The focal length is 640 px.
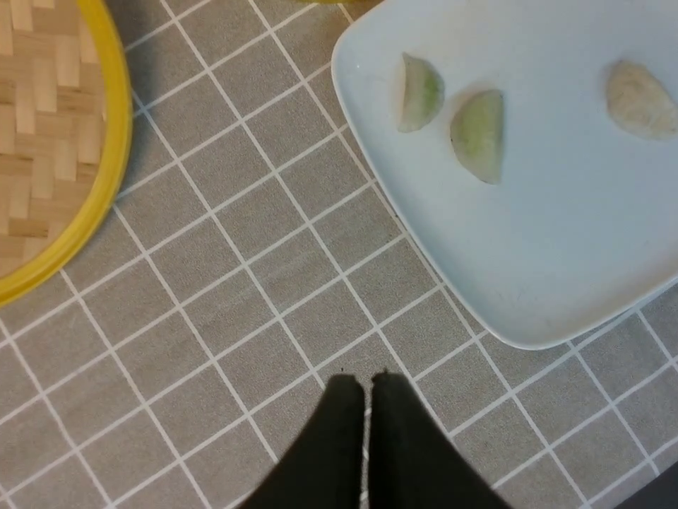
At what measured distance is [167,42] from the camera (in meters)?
0.412

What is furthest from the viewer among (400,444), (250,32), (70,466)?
(250,32)

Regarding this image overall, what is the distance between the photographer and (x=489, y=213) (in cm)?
39.7

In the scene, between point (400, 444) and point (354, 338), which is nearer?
point (400, 444)

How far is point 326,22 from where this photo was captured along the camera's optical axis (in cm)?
41.4

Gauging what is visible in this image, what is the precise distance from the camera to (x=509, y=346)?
0.393m

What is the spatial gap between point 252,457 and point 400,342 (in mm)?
113

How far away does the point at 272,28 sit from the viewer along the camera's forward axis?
0.414 metres

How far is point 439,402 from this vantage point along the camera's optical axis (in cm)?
38.9

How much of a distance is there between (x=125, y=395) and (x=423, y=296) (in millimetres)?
191

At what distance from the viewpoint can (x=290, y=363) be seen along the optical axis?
1.282 ft

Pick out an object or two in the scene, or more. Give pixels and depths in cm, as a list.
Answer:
- plate (578,268): 39.5 cm

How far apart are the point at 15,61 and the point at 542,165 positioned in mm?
322

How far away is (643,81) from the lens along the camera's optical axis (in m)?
0.389

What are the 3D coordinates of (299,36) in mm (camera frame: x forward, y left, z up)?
(413, 25, 140)

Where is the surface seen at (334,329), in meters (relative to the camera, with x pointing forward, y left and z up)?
(0.393, 0.003, -0.046)

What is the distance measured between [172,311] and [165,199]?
70 mm

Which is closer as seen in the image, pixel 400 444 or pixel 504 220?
pixel 400 444
